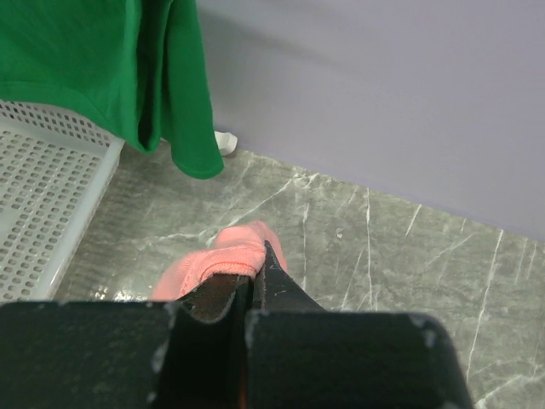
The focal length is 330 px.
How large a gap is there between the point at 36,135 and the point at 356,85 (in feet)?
1.428

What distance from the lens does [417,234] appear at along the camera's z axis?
521mm

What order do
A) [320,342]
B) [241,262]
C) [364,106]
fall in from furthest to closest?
[364,106] → [241,262] → [320,342]

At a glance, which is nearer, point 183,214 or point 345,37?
point 345,37

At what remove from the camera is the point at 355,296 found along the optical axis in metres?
0.468

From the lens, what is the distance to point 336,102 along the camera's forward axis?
39.6 centimetres

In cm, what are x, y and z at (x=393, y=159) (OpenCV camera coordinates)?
(17.1, -6.5, 46.4)

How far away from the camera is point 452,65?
315 mm

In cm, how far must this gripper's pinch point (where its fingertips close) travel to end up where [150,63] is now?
20.1

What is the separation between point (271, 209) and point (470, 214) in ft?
1.074

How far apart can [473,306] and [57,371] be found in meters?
0.580

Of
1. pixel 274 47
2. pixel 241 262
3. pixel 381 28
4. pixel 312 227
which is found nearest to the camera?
pixel 241 262

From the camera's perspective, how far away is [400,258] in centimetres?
50.1

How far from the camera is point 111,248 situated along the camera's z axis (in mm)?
434

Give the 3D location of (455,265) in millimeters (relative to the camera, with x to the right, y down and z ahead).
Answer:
(285, 91, 513)

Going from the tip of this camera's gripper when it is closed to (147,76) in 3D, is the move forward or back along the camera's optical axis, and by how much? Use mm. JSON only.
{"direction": "forward", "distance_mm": 130}

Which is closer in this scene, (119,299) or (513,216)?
(119,299)

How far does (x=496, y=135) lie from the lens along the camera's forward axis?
37.8 centimetres

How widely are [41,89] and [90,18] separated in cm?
15.3

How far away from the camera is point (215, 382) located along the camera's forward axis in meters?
0.059

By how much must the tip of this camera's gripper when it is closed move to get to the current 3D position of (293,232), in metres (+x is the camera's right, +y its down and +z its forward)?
(0.038, 0.019, 0.338)

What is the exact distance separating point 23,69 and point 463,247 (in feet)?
2.063

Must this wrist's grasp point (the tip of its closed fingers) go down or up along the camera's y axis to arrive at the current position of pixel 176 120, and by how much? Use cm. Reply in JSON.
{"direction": "up", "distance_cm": 10.3}

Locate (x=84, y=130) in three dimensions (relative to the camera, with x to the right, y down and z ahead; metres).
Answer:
(-0.253, -0.103, 0.448)

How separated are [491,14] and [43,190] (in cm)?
52.9

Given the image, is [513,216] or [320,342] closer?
[320,342]

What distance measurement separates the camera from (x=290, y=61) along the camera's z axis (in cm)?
35.9
